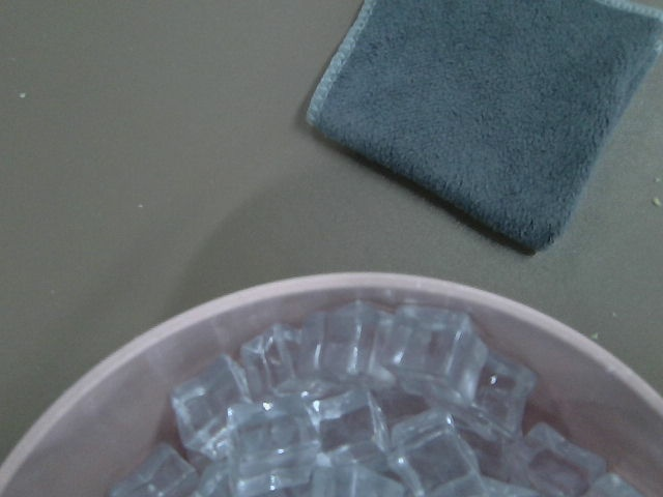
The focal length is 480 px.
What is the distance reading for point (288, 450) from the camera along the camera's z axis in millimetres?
149

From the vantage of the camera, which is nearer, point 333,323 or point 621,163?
point 333,323

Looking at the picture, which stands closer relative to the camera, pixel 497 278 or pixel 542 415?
pixel 542 415

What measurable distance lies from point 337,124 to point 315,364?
10.8 cm

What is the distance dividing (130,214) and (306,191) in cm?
7.9

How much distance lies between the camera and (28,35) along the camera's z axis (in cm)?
22.0

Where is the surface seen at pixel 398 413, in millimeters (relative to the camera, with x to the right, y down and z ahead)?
(20, 52, 150)

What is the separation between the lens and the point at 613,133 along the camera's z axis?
0.22m

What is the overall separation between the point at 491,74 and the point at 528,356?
13.6 centimetres

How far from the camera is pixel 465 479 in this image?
0.482 feet

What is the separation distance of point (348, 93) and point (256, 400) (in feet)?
0.43

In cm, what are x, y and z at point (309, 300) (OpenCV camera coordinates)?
(-0.6, 1.4, 12.4)

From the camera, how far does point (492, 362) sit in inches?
5.63

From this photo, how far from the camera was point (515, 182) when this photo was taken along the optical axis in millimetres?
207

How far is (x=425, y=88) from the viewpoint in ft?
0.69

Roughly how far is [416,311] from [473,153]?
0.10 meters

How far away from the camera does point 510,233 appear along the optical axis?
20.8cm

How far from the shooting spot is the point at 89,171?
0.21 meters

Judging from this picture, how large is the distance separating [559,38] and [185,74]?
171 millimetres

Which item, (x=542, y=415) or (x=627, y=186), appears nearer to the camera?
(x=542, y=415)

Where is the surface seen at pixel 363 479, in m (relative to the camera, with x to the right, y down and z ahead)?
(0.009, 0.071, 0.146)
